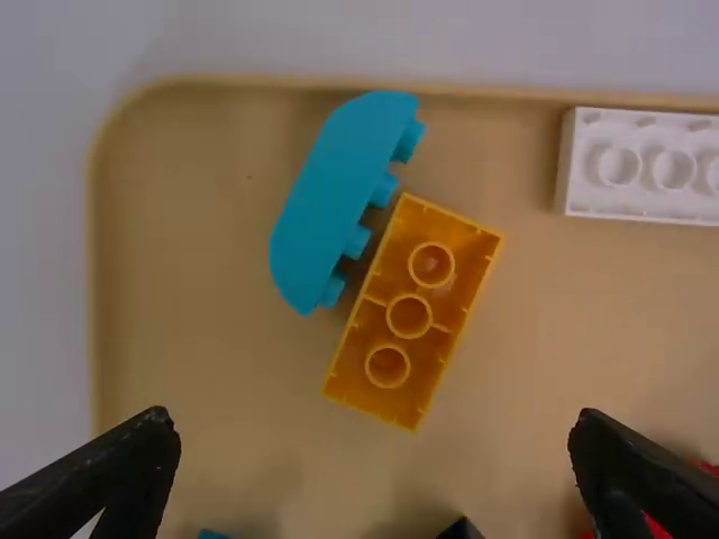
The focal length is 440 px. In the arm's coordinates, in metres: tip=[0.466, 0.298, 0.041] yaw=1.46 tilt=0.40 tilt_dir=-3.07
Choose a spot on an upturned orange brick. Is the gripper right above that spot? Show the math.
Upturned orange brick: at (411, 314)
Going straight down, the gripper lands at: (381, 381)
Gap right in the image ≈ 0.009 m
Gap up in the image ≈ 0.019 m
Image right, in the arm's axes = (cos(yaw), sin(yaw)) = (cos(1.46), sin(1.46)) = (0.111, 0.994)
Image up, in the arm's axes = (-sin(yaw), cos(yaw)) = (-0.994, 0.111)
Move = gap right × image right + gap up × image up = 0.009 × (0.111, 0.994) + 0.019 × (-0.994, 0.111) = (-0.018, 0.011) m
Target = tip + move = (0.466, 0.298) + (-0.018, 0.011) = (0.448, 0.309) m
Length of the move = √((-0.018)² + 0.011²) = 0.021 m
Lined up (within 0.02 m)? 0.021 ≥ 0.02, so no
